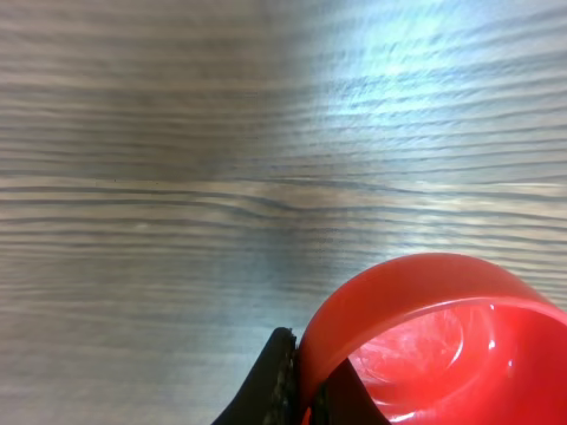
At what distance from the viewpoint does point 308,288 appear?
198mm

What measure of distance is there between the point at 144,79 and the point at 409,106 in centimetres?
11.6

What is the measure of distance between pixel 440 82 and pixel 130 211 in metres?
0.154

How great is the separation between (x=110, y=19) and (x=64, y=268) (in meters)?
0.122

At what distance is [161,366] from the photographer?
0.219 m

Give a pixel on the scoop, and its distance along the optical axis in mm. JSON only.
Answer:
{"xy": [464, 347], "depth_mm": 96}

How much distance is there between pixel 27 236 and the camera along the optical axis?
0.197 metres

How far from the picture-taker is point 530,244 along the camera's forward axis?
18.4cm

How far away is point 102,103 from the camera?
174mm

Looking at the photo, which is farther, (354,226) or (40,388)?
(40,388)

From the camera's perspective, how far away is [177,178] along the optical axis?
0.183 m

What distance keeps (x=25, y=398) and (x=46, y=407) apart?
13 mm

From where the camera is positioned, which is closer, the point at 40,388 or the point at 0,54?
the point at 0,54

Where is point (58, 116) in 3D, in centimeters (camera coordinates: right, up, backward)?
(-10.0, 4.3, -17.7)

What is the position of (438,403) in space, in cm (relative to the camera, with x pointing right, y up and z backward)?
(4.2, -5.1, -10.0)

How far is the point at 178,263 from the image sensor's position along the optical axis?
19.7cm

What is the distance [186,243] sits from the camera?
0.193 meters
